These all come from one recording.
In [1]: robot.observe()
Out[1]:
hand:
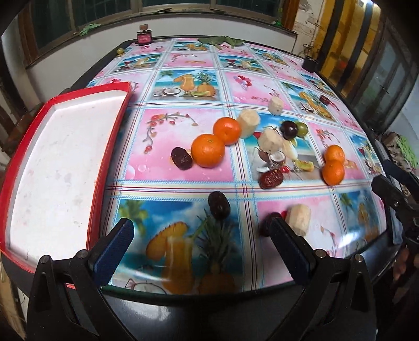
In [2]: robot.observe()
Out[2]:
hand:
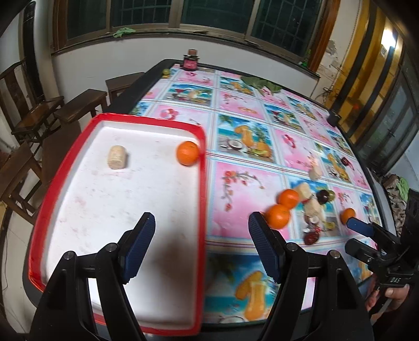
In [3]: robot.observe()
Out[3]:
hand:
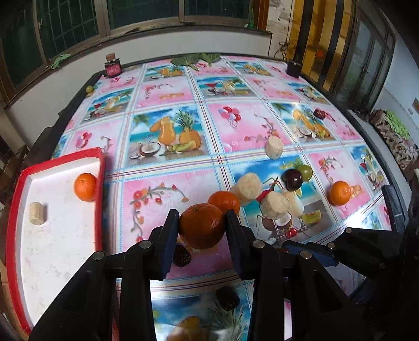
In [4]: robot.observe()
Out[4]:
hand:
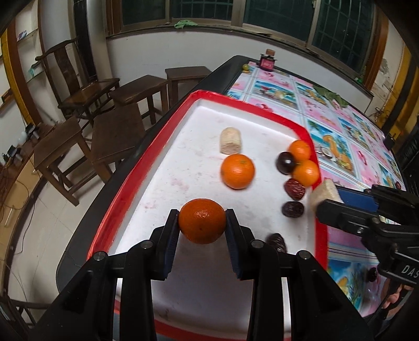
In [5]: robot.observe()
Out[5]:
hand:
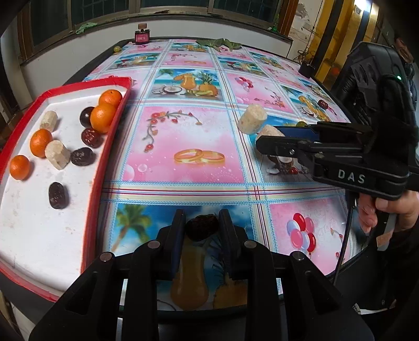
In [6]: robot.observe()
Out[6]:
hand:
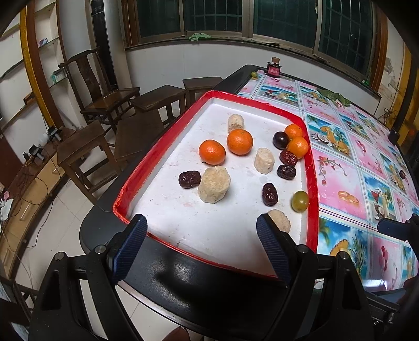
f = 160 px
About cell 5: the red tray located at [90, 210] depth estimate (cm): 9.7
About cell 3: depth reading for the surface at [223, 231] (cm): 11.2
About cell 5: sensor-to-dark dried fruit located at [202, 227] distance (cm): 11.8
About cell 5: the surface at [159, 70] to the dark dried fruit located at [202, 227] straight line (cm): 32.8
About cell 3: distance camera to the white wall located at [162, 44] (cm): 93.9
